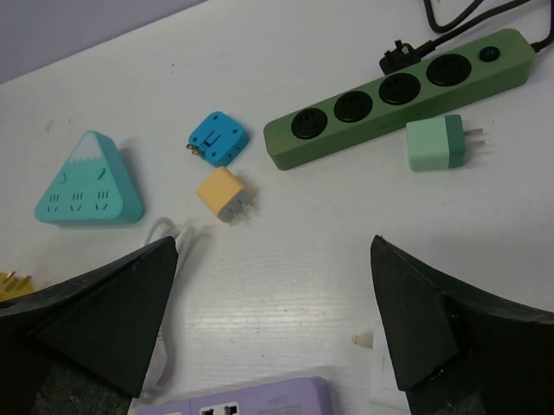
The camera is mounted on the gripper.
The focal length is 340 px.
Relative to the mint-green cube plug @ (x=437, y=143), which way is the orange-yellow cube plug @ (x=225, y=194) in the photo: right or left? Answer: Left
Tell me: does a rightward step of the gripper take it away from the blue square plug @ (x=215, y=138)? Answer: Yes
Moving the gripper 9.3 cm ahead, are its fingertips carried past the orange-yellow cube plug @ (x=225, y=194)? Answer: No
Would a 8 cm advance along the gripper axis move the fingertips beyond the level of the mint-green cube plug @ (x=437, y=143)? Answer: No
